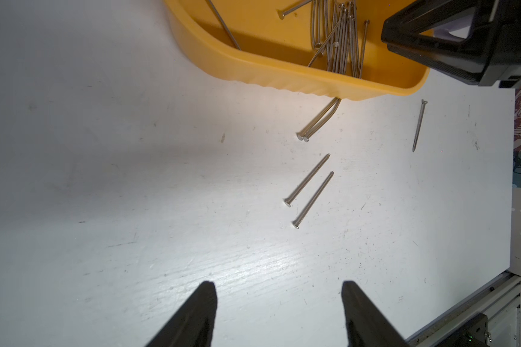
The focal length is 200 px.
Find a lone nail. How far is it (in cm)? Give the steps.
Pixel: (418, 124)
Opposite edges: (415, 150), (424, 100)
Size in pixels = sqrt((424 - 415)^2 + (150 - 100)^2) = 51 px
Physical size: about 7.5 cm
Depth = focal length * physical size / size in pixels = 200 * 7.5 / 51 = 29.4 cm
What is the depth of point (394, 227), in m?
0.289
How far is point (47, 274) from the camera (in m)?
0.132
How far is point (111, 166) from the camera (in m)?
0.144
